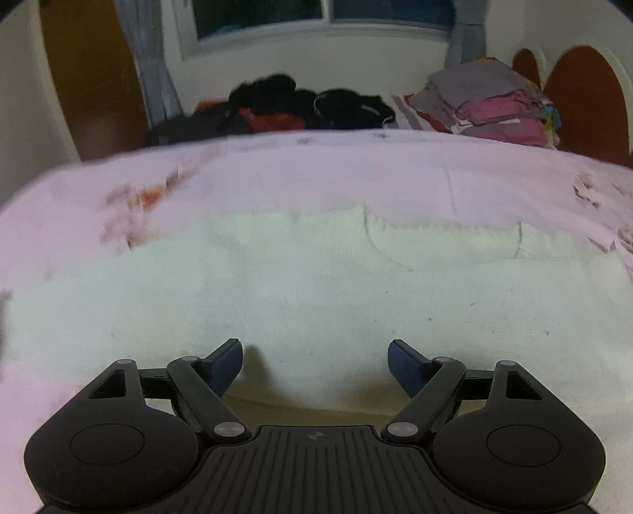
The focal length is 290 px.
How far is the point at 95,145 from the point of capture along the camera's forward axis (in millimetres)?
1688

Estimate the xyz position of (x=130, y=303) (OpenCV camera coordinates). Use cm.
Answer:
(-14.0, 2.4, 19.5)

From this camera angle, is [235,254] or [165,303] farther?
[235,254]

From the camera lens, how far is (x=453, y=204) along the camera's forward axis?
0.809 feet

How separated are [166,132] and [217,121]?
197 mm

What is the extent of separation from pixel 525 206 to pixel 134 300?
370 millimetres

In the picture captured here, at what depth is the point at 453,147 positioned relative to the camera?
12.88 inches

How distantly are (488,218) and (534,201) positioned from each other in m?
0.089

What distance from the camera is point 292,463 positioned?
0.048 metres

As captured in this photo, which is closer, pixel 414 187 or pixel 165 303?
pixel 165 303

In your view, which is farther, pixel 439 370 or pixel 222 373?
pixel 222 373

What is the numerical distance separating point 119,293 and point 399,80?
1868mm

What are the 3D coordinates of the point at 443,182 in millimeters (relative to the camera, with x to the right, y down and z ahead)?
(134, -93, 272)

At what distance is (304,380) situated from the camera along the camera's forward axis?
0.491 feet

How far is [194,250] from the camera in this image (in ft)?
0.746

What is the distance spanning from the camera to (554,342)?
0.142 meters

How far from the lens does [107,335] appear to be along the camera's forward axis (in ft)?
0.578

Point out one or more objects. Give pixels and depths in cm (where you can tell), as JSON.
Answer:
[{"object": "brown headboard", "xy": [586, 95]}, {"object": "cream knitted sweater", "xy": [317, 293], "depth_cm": 18.9}, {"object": "wooden door", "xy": [91, 79]}, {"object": "pink floral bedsheet", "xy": [277, 178], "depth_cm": 29.2}]
